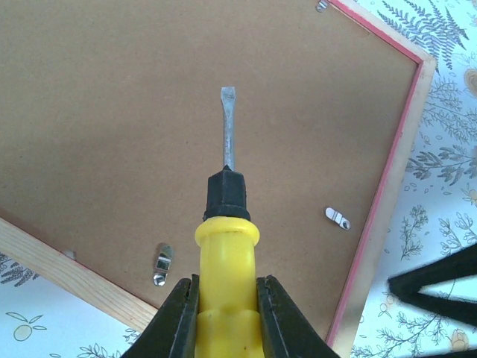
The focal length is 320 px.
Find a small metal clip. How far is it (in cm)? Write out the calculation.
Pixel: (165, 253)
Edge pixels: (157, 286), (168, 245)
Apparent size = √((168 - 157)² + (286 - 245)²) = 42 px
Actual size ≈ 2.4 cm
Depth = focal length · actual size / apparent size = 320 · 2.4 / 42 = 18.3 cm
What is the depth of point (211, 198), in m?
0.102
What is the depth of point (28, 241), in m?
0.174
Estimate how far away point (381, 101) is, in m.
0.287
